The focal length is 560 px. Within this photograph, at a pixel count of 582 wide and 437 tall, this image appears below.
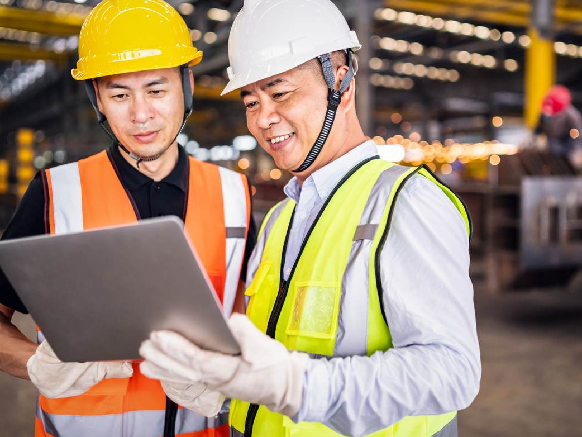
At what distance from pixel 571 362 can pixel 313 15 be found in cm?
490

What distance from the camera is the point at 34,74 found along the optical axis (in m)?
30.6

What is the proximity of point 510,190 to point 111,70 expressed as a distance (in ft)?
17.7

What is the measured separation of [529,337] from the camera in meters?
5.99

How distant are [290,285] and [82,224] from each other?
28.8 inches

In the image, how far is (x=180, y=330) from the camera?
43.7 inches

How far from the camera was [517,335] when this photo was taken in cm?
605

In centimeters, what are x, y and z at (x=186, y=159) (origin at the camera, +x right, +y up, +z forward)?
(-37, 21, 199)

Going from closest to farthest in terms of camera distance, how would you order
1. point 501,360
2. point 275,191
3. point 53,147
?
1. point 501,360
2. point 275,191
3. point 53,147

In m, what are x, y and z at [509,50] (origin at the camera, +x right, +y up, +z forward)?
(8.75, 6.76, 22.40)

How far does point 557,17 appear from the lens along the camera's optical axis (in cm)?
1638

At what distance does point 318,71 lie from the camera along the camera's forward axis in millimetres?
1519

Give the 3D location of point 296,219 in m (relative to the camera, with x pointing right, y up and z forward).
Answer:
(0.02, 0.00, 1.62)

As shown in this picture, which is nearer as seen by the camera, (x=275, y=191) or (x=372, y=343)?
(x=372, y=343)

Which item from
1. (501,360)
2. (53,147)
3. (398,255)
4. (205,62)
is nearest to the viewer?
(398,255)

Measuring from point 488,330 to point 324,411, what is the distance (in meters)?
5.58

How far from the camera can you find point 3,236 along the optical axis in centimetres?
171

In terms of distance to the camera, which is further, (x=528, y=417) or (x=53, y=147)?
(x=53, y=147)

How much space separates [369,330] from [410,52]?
2310cm

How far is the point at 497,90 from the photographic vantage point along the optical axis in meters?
25.0

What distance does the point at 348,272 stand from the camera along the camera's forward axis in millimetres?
1311

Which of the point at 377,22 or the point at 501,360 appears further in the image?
the point at 377,22

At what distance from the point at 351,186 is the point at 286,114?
0.26 metres
